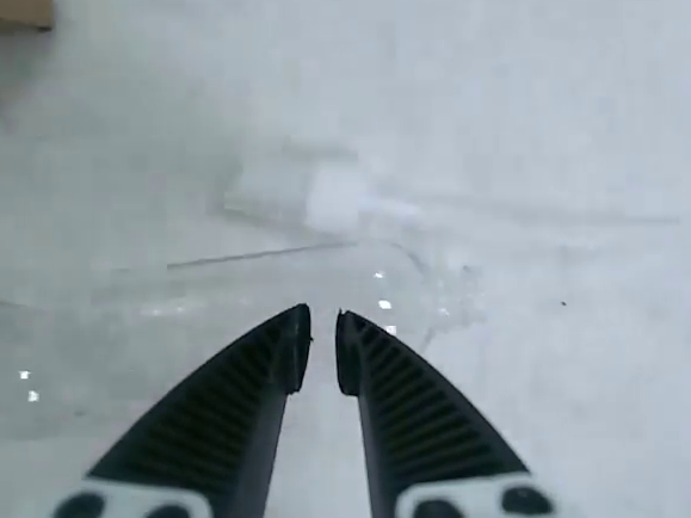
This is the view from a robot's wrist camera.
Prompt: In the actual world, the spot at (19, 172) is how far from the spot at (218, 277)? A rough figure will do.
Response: 75 millimeters.

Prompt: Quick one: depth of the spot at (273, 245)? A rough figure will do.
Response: 180 millimeters.

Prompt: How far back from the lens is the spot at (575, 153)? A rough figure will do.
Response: 167 millimeters.

